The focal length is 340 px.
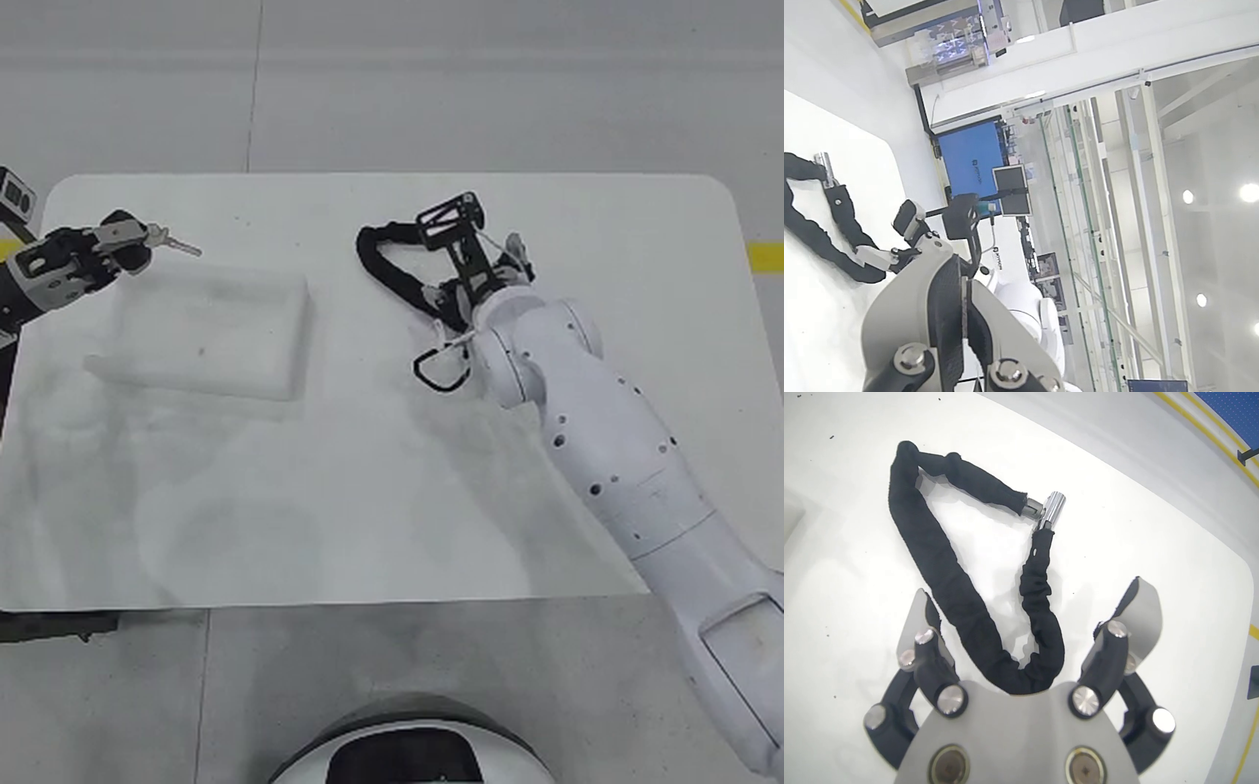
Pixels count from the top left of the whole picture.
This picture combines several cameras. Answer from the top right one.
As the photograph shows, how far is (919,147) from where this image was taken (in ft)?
13.803

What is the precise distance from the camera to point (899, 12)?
3424mm

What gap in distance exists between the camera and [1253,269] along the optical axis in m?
4.672

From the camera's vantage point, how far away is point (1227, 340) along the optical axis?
16.327 ft

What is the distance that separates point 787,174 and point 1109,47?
4.483 m

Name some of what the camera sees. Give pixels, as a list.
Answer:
- chain (812,224)

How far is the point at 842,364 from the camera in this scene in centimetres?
36.3

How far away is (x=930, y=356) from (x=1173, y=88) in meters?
5.891

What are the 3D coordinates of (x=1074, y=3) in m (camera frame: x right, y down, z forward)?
(0.575, -2.168, 4.568)

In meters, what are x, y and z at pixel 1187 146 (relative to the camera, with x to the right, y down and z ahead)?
(2.259, -0.643, 5.354)

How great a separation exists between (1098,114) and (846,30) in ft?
12.946

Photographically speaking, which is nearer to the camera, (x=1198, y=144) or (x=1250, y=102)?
(x=1250, y=102)

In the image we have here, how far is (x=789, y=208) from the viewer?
33.7 centimetres

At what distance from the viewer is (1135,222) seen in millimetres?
5834

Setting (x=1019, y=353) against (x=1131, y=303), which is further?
(x=1131, y=303)

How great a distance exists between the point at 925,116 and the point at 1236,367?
552.5 cm

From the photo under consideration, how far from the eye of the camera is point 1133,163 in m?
5.479

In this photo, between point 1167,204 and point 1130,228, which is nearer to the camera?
point 1167,204
